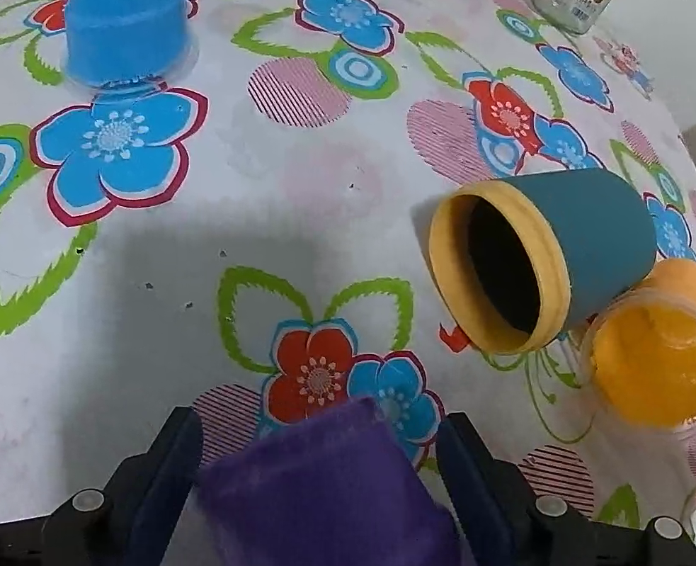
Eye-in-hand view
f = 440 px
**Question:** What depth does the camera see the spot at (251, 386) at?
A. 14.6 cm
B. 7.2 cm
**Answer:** A

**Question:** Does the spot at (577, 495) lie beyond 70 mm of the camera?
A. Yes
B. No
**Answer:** A

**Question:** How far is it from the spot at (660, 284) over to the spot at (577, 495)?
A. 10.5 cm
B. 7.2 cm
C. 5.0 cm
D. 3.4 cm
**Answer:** A

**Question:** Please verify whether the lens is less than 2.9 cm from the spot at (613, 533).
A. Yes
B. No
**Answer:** B

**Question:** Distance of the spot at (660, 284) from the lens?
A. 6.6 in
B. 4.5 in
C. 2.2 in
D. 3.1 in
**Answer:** A

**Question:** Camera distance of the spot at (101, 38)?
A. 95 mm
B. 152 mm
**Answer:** B

